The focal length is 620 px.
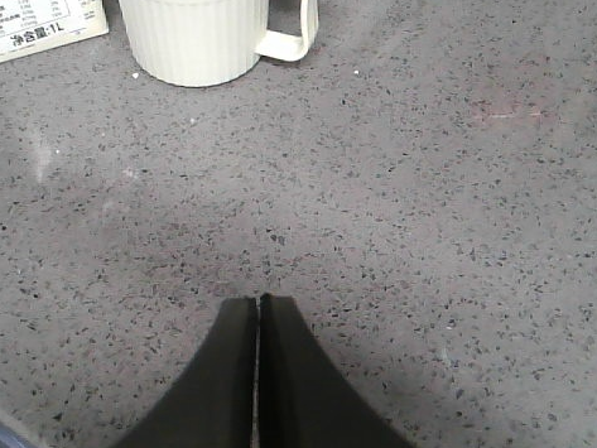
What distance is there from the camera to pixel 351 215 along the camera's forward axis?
11.31 inches

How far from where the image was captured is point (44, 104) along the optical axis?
31.3cm

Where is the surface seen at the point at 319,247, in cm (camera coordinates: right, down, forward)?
(0.9, 1.1, 27.6)

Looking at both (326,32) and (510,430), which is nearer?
(510,430)

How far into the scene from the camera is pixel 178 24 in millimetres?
291

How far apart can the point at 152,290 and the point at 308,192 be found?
86mm

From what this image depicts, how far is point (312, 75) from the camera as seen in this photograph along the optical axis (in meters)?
0.337

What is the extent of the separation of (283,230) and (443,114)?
0.364ft

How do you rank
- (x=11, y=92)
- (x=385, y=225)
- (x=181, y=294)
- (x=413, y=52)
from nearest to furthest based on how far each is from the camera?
(x=181, y=294)
(x=385, y=225)
(x=11, y=92)
(x=413, y=52)

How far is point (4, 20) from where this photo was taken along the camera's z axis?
308 mm

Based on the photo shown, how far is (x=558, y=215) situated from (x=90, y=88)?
0.785ft

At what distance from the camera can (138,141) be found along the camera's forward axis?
0.994ft

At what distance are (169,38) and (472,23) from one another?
182 millimetres

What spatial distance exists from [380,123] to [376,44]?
6.1cm

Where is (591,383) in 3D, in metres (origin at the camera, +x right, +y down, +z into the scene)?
(0.111, 0.060, 0.250)

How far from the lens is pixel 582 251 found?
283 millimetres

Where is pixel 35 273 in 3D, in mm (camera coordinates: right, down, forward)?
(-112, 21, 261)

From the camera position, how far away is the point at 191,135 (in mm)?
308

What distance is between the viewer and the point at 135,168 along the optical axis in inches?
11.57

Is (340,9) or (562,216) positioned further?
(340,9)

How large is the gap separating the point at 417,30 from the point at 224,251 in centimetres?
18.4

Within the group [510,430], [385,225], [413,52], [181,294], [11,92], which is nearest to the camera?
[510,430]
